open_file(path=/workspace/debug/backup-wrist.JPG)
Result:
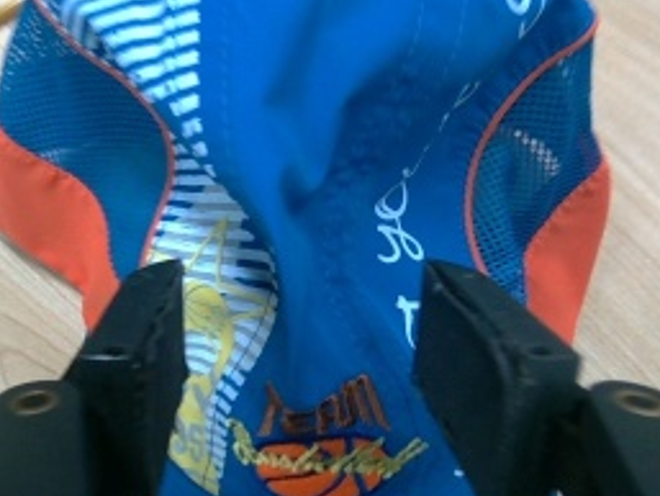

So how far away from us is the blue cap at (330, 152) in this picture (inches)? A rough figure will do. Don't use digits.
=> Four inches.
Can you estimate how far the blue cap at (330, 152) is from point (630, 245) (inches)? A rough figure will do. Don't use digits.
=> Six inches.
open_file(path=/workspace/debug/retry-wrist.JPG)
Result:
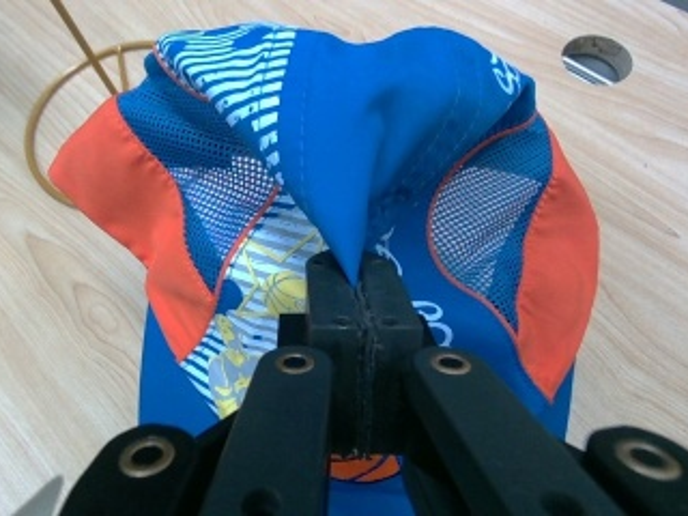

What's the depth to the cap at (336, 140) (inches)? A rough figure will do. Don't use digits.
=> Four inches.
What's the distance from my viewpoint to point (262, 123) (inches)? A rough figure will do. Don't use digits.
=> Four inches.
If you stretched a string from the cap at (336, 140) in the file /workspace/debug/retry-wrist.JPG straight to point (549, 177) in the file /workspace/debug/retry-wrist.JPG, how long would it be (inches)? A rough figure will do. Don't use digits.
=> Three inches.
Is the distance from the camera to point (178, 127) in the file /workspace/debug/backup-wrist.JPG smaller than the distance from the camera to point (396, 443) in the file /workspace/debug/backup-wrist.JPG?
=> Yes.
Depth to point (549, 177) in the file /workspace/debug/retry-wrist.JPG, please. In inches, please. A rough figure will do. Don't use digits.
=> Five inches.
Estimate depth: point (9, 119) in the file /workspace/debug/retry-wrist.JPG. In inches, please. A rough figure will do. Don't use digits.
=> Fourteen inches.
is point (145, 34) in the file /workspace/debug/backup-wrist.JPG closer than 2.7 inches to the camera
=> No.
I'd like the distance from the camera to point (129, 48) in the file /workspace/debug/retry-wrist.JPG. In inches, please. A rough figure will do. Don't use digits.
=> Fifteen inches.
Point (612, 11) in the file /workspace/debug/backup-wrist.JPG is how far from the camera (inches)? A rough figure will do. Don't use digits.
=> Ten inches.
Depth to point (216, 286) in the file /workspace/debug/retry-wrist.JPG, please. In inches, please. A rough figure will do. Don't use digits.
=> Five inches.
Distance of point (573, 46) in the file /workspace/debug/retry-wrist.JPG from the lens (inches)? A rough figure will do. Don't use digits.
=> Fifteen inches.
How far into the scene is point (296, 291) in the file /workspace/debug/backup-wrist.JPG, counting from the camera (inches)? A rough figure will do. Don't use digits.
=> Four inches.
